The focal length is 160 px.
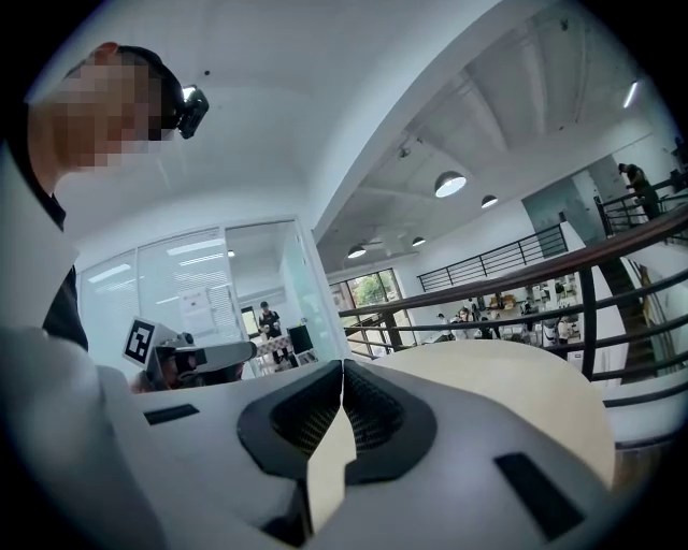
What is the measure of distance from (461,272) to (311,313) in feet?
20.524

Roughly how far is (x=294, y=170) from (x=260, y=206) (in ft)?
2.813

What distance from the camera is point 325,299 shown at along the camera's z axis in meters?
1.927

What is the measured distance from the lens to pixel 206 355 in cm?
14.5

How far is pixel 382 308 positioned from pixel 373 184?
133.16 inches

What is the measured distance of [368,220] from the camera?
5206 millimetres

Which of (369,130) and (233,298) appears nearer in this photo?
(369,130)

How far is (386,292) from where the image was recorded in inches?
268.25

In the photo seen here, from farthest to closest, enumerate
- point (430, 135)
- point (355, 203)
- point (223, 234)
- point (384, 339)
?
point (384, 339) > point (355, 203) > point (430, 135) > point (223, 234)

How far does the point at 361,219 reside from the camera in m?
5.039

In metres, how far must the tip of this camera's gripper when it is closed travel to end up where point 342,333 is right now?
1.928

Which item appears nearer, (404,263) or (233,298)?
(233,298)

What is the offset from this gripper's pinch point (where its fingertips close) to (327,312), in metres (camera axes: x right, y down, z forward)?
(-0.196, 0.369, 1.794)

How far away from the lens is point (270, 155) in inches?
80.55

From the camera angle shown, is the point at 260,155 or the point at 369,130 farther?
the point at 260,155

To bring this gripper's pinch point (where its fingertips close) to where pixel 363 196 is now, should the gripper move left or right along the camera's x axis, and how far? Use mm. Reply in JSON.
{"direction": "right", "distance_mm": 506}

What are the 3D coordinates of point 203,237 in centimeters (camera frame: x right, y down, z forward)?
(-161.0, -44.6, 149.0)

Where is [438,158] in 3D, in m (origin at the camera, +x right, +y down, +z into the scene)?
(2.284, -2.892, 3.112)

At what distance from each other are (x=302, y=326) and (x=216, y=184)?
2616 millimetres

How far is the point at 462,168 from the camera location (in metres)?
3.517

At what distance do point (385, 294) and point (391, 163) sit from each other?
16.348 ft

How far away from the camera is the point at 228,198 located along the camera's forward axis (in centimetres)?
170.8

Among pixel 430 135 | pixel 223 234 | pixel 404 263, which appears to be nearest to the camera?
pixel 223 234

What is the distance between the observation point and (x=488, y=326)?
0.699 meters

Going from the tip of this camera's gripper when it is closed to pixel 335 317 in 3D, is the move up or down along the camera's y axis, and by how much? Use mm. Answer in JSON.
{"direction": "down", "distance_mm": 442}

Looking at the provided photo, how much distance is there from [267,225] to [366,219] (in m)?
3.814

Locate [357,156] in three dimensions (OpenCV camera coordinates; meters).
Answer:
(0.105, -0.964, 1.120)
